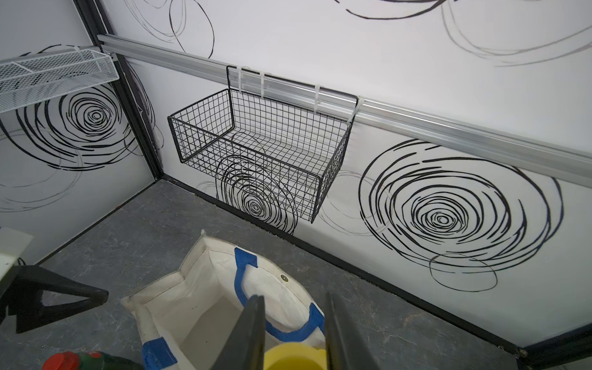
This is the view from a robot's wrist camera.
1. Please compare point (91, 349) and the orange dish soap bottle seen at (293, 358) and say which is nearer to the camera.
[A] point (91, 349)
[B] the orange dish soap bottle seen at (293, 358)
[B]
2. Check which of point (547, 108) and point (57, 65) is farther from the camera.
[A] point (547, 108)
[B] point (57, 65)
[B]
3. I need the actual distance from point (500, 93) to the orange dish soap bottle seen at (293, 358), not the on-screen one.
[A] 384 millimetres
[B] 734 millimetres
[A]
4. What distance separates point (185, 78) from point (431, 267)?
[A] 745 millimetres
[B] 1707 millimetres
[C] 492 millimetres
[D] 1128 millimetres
[A]
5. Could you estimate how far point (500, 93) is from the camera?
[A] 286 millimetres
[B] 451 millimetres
[A]
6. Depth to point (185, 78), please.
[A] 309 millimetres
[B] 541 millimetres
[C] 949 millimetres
[B]
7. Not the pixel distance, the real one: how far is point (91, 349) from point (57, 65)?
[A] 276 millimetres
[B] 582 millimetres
[B]
